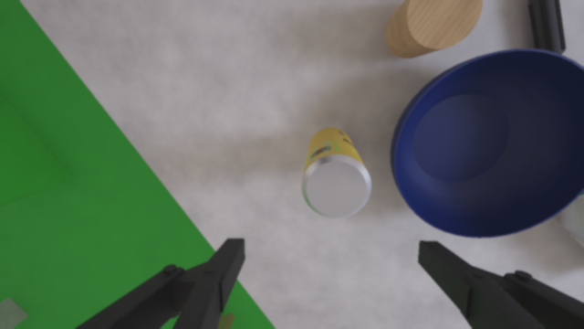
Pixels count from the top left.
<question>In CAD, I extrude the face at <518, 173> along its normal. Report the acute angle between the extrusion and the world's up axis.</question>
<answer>43 deg</answer>
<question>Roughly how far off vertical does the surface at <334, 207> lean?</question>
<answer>90 deg</answer>
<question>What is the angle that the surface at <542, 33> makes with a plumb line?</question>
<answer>23 deg</answer>
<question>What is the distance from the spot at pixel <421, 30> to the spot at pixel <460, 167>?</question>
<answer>175 mm</answer>
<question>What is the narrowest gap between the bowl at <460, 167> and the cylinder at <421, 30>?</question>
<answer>18 mm</answer>
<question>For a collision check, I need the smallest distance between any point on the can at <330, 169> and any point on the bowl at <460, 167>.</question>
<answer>32 mm</answer>
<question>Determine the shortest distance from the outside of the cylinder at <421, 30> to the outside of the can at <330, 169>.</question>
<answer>99 mm</answer>
